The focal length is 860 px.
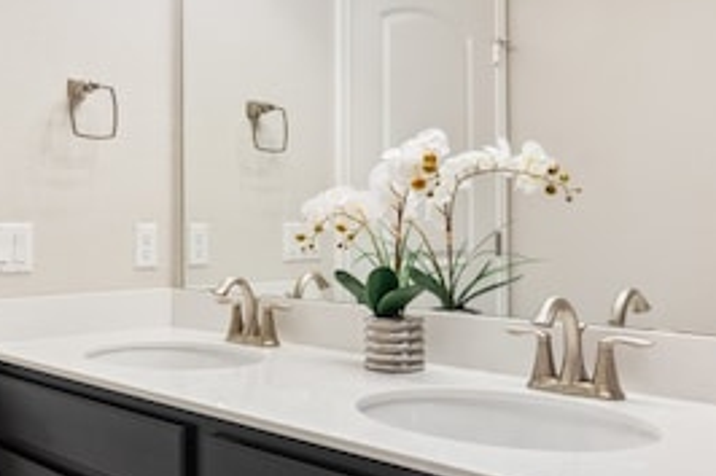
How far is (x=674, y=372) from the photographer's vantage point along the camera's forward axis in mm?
1416

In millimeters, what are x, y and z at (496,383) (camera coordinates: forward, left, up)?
(1536, -233, -254)

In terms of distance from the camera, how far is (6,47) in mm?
1852

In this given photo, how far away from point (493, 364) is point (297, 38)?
3.03 feet

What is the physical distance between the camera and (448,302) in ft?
5.61

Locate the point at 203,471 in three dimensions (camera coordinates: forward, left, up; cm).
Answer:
(131, 25, -37)

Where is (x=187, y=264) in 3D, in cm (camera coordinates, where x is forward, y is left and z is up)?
(219, 45, -7)

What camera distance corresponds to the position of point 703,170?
1.46m

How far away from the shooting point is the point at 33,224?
190cm

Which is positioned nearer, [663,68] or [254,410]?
[254,410]

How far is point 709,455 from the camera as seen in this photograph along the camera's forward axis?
1097 mm

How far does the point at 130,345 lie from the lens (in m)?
1.89

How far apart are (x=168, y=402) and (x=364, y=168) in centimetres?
78

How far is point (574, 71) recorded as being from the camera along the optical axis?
5.25 feet

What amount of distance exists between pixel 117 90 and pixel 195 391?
1.00 m

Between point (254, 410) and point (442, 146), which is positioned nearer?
point (254, 410)

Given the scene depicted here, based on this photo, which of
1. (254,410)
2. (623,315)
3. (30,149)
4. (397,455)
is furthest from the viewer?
(30,149)

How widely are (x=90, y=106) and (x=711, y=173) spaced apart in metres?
1.35

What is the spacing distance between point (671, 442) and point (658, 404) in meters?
0.22

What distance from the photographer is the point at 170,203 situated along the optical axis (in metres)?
2.22

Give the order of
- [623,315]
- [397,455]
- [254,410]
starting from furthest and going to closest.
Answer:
[623,315]
[254,410]
[397,455]

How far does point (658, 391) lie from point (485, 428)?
0.27m

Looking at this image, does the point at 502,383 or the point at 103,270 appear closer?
the point at 502,383
